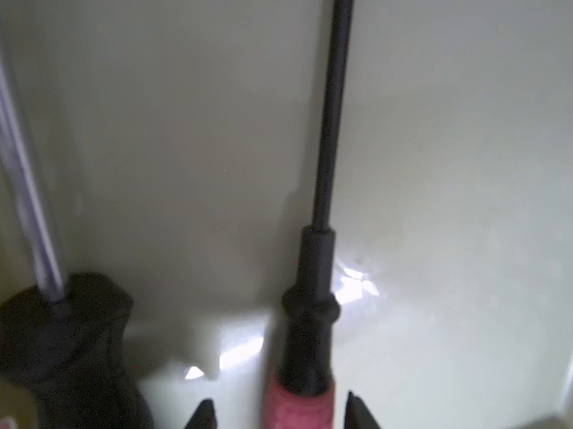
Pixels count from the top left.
**Question:** distance camera pixel column 228, row 178
**Answer:** 9 cm

**Question:** Pixel column 548, row 64 — depth?
**Answer:** 9 cm

**Question:** Ranking pixel column 551, row 345 and pixel column 402, row 169 by distance from the camera, which comes out farther?
**Answer:** Pixel column 551, row 345

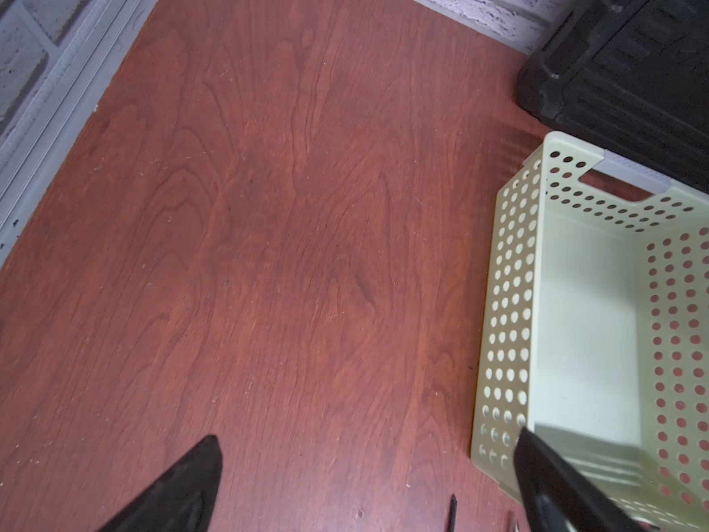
**Question:** distance camera pixel column 65, row 315
**Answer:** 24 cm

**Question:** Pixel column 340, row 506 — depth?
**Answer:** 24 cm

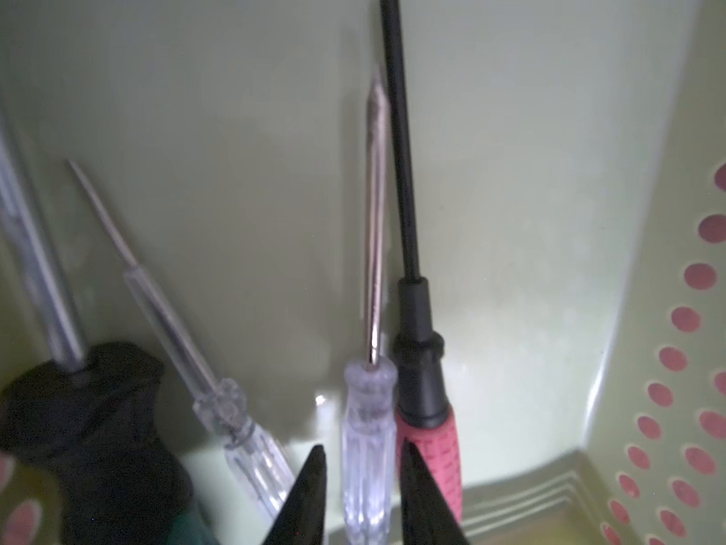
**Question:** distance camera pixel column 320, row 380
**Answer:** 10 cm

**Question:** Pixel column 190, row 398 — depth?
**Answer:** 9 cm

